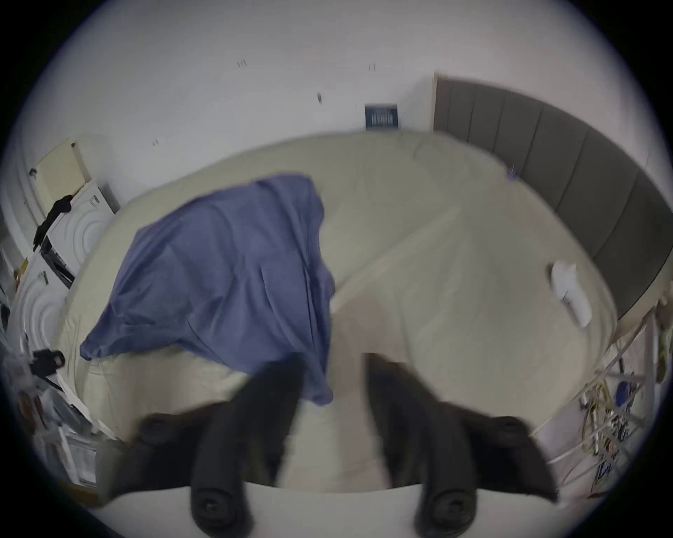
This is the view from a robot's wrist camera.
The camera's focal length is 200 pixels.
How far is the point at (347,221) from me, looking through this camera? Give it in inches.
14.2
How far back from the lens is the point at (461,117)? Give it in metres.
0.551
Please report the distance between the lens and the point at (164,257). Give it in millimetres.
329
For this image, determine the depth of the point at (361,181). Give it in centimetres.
45.1
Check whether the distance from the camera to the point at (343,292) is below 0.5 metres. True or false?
true
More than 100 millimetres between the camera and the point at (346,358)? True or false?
true
